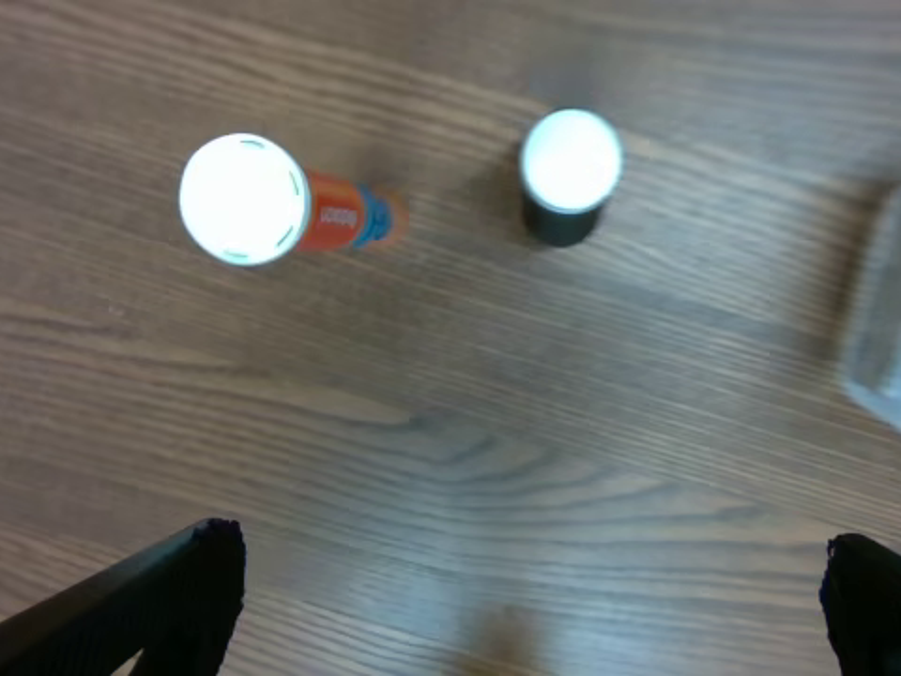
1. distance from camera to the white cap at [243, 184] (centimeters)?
The white cap at [243, 184] sits about 16.2 centimeters away.
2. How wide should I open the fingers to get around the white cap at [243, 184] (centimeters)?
It measures about 3.4 centimeters.
